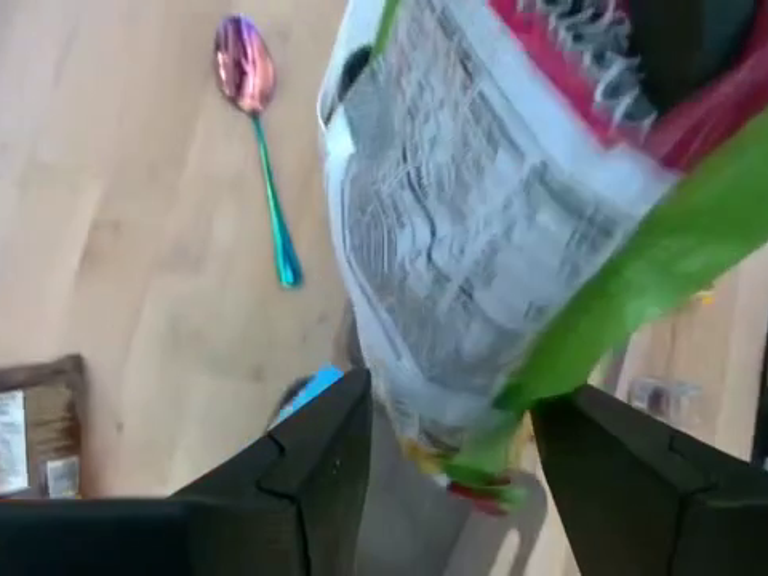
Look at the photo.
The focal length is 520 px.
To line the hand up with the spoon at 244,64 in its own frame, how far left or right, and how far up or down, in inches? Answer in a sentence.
To line the gripper up with the spoon at 244,64 in its own frame, it should move 4.9 inches to the left and 3.3 inches up.
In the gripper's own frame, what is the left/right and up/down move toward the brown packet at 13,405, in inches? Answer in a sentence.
To center the brown packet at 13,405 on the tool axis, the gripper moves 9.9 inches to the left and 4.7 inches down.
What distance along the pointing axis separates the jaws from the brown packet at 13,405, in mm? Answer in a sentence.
The approach depth from the fingertips to the brown packet at 13,405 is about 181 millimetres.
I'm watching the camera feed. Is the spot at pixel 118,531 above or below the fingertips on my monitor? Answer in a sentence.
In the frame, the spot at pixel 118,531 is below the fingertips.
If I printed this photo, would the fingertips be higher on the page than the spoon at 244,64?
No.
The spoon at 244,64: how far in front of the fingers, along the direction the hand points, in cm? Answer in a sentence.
Only counting the approach direction, the spoon at 244,64 is forward of the fingertip plane by 31.0 centimetres.
